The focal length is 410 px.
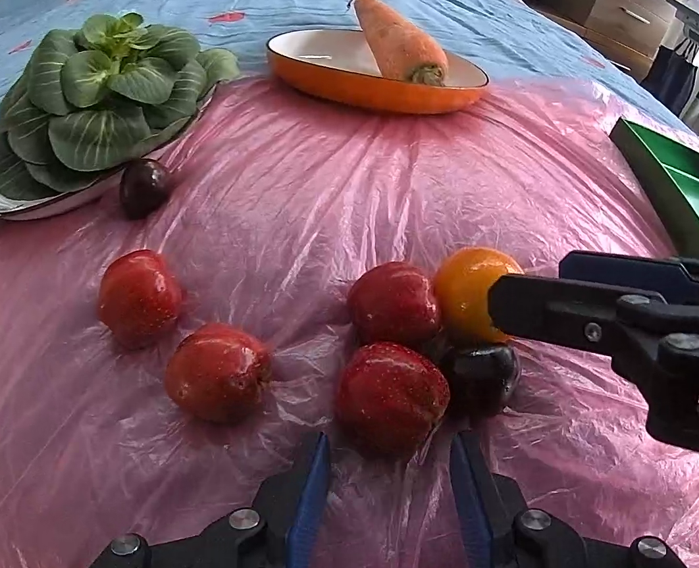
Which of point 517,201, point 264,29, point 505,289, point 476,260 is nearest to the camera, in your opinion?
point 505,289

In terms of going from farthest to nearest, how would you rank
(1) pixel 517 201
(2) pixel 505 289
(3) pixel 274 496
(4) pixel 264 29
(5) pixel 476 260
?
(4) pixel 264 29 → (1) pixel 517 201 → (5) pixel 476 260 → (2) pixel 505 289 → (3) pixel 274 496

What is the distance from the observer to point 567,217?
198 millimetres

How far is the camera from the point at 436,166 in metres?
0.208

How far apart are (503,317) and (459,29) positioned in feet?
1.551

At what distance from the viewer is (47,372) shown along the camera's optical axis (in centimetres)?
12.3

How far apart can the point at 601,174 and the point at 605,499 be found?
0.721 feet

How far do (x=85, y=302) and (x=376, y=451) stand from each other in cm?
12.9

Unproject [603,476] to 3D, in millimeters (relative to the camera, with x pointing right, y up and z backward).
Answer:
(93, -68, -114)

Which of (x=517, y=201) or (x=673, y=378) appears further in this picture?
(x=517, y=201)

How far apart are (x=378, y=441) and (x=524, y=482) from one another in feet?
0.175

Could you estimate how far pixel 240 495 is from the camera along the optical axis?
4.22 inches

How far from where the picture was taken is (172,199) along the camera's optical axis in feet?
0.579

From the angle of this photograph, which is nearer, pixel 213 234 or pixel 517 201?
pixel 213 234

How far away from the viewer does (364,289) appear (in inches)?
5.49

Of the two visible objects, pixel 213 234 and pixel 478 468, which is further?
pixel 213 234

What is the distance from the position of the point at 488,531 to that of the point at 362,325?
84mm

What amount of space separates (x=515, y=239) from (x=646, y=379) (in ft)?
0.397

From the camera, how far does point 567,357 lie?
14.3 centimetres

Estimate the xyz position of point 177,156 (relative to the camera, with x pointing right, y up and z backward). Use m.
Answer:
(-0.092, 0.070, -0.195)

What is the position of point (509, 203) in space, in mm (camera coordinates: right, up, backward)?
(81, 43, -195)

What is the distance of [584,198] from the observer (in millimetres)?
214

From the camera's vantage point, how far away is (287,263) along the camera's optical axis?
0.516 feet
